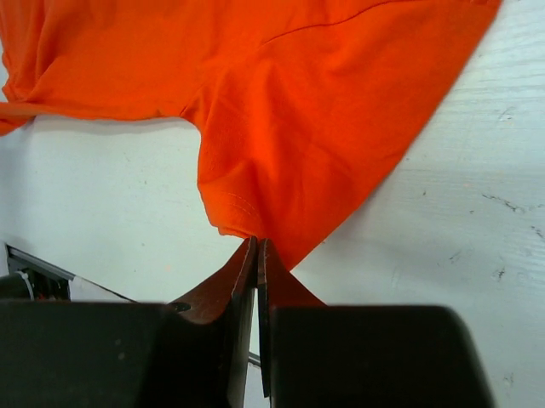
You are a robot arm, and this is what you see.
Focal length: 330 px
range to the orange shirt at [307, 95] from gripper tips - 4.1 inches
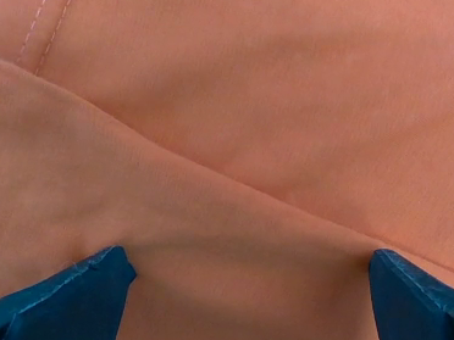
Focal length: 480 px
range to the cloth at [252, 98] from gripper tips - 2.0 inches
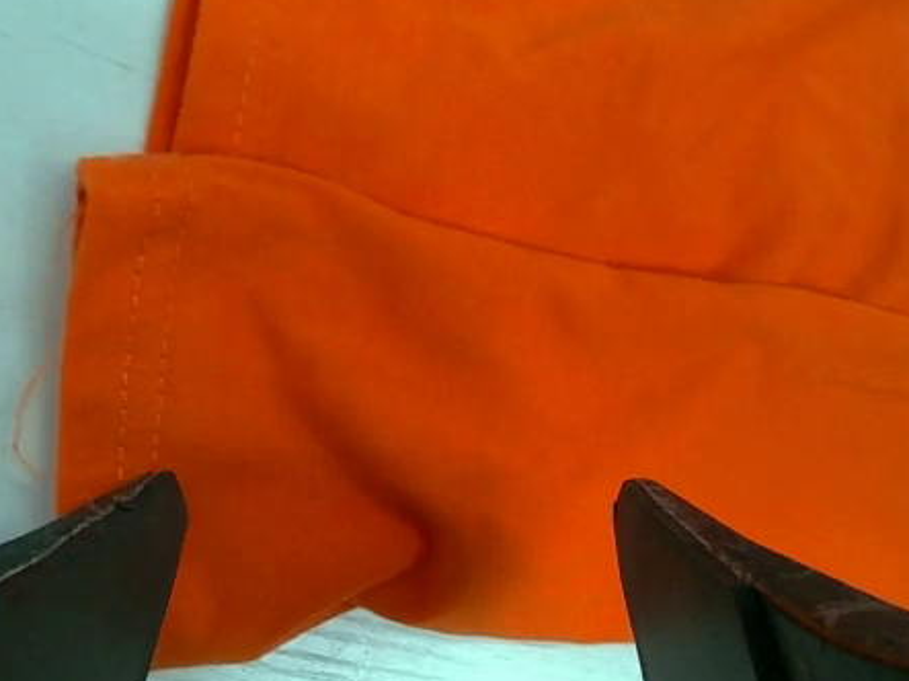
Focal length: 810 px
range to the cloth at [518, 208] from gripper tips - 3.1 inches
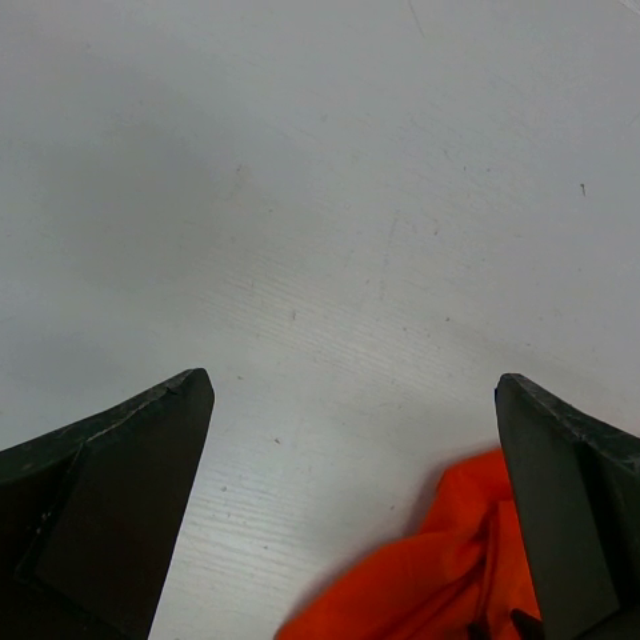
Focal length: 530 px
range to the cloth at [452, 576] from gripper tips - 9.8 inches
